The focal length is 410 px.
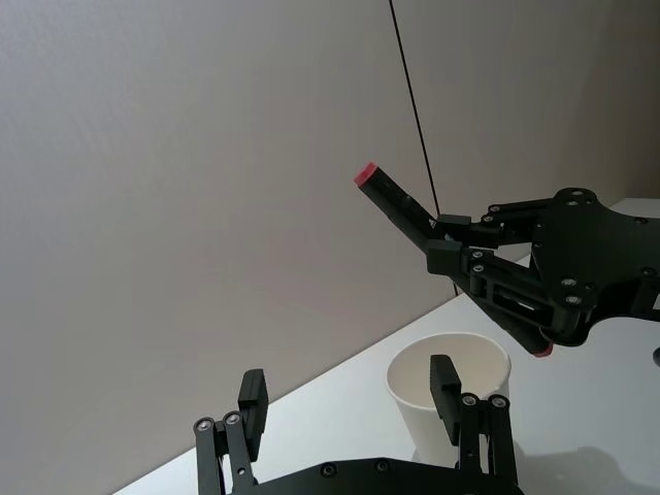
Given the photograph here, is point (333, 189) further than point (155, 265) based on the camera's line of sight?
Yes

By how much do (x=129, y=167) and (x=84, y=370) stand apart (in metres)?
0.207

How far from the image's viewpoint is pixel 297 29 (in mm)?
445

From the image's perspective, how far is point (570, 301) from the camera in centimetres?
16.2

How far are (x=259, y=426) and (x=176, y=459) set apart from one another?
0.367 meters

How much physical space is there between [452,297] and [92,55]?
53.0cm

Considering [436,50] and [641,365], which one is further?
[436,50]

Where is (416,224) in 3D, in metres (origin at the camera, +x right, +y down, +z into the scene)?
(0.045, -0.009, 0.218)

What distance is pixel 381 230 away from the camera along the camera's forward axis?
534mm

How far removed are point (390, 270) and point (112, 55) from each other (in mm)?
395

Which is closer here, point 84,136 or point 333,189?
point 84,136

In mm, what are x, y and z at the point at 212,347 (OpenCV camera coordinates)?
(-135, 119, 457)

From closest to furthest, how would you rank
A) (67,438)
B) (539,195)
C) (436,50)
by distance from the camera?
(67,438)
(436,50)
(539,195)

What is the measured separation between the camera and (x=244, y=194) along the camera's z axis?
447mm

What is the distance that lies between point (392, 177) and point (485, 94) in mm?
193

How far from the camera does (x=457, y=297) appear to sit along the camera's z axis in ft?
1.999

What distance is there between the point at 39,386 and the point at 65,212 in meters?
0.169

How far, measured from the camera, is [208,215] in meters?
0.433

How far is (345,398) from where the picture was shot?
1.536 ft

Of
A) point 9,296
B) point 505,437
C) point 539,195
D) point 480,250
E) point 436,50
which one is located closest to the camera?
point 505,437

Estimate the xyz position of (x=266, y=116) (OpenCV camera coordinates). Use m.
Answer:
(-0.072, -0.137, 0.444)

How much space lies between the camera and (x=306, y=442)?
418 millimetres

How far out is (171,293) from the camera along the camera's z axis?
1.407 feet
